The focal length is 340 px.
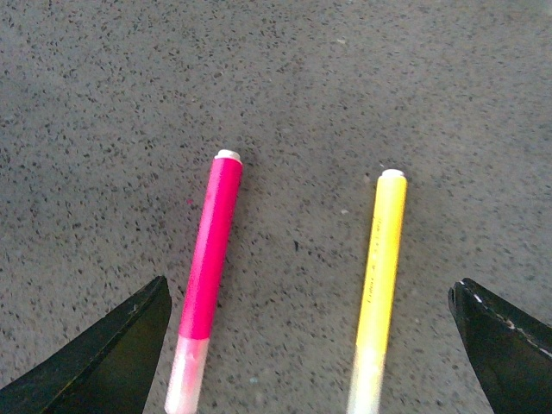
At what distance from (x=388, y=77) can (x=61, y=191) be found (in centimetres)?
19.6

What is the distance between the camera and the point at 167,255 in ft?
0.580

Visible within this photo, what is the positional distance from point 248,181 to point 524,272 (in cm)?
16.1

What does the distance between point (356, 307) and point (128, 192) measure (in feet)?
0.439

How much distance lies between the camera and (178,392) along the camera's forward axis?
0.158m

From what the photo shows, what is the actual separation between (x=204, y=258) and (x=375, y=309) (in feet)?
0.286

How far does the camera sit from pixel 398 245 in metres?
0.176

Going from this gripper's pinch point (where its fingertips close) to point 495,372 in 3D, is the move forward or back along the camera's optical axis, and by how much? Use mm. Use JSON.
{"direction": "back", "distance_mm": 19}

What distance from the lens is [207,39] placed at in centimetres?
20.3

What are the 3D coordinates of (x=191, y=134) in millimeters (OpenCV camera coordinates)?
(-47, -43, 191)

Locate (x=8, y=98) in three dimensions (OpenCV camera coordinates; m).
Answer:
(-0.147, -0.062, 0.187)

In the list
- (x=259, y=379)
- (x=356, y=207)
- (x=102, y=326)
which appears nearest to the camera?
(x=102, y=326)

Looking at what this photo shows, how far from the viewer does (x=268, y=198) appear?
7.35 inches

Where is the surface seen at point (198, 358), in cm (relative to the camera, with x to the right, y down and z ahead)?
(-3.6, 6.9, 16.0)

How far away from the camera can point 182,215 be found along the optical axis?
0.595ft

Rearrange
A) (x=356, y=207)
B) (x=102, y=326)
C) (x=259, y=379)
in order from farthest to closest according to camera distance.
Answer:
(x=356, y=207) > (x=259, y=379) > (x=102, y=326)

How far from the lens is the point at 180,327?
163 millimetres

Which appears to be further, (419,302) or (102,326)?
(419,302)

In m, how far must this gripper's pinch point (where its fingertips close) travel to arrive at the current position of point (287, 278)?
0.080

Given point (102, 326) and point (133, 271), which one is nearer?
point (102, 326)

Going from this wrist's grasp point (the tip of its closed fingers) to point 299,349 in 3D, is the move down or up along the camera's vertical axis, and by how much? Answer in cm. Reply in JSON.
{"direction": "down", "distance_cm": 4.7}

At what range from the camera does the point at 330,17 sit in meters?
0.212

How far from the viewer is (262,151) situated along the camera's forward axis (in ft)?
0.629

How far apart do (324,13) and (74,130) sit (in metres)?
0.163

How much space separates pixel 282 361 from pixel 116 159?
137 millimetres

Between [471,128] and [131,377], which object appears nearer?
[131,377]

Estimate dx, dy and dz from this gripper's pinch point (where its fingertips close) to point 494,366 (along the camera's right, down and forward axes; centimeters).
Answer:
(4.4, 1.5, -1.9)
